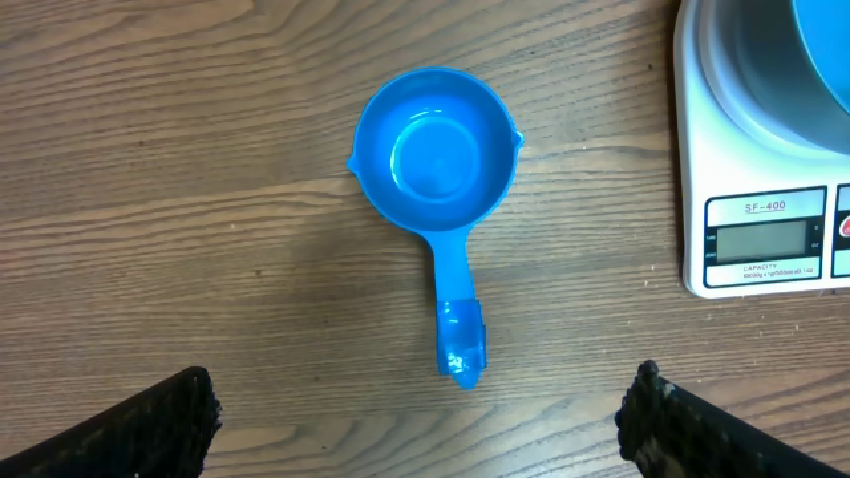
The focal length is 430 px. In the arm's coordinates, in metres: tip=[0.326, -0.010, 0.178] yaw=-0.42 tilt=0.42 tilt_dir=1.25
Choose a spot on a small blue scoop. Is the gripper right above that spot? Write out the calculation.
Small blue scoop: pixel (438, 138)
Where the gripper would land: (436, 292)
Offset right in the picture ≈ -0.001 m
Offset up in the picture ≈ 0.090 m
Picture right, in the arm's axes = (cos(yaw), sin(yaw)) = (cos(-0.42), sin(-0.42)) = (0.913, -0.408)
Picture up, in the arm's axes = (-sin(yaw), cos(yaw)) = (0.408, 0.913)
Move = offset right · picture right + offset up · picture up = -0.001 · (0.913, -0.408) + 0.090 · (0.408, 0.913) = (0.036, 0.083) m
Target = tip + move = (0.326, -0.010) + (0.036, 0.083) = (0.362, 0.073) m
Length of the move = √(0.036² + 0.083²) = 0.090 m
Lined up (within 0.02 m)? 0.090 ≥ 0.02, so no
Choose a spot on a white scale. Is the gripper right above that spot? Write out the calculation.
White scale: pixel (765, 183)
Where the gripper would land: (436, 292)
Offset right in the picture ≈ 0.188 m
Offset up in the picture ≈ 0.062 m
Picture right, in the arm's axes = (cos(yaw), sin(yaw)) = (cos(-0.42), sin(-0.42)) = (0.913, -0.408)
Picture up, in the arm's axes = (-sin(yaw), cos(yaw)) = (0.408, 0.913)
Move = offset right · picture right + offset up · picture up = 0.188 · (0.913, -0.408) + 0.062 · (0.408, 0.913) = (0.197, -0.020) m
Target = tip + move = (0.326, -0.010) + (0.197, -0.020) = (0.523, -0.030) m
Length of the move = √(0.197² + (-0.020)²) = 0.198 m
Lined up (within 0.02 m)? 0.198 ≥ 0.02, so no
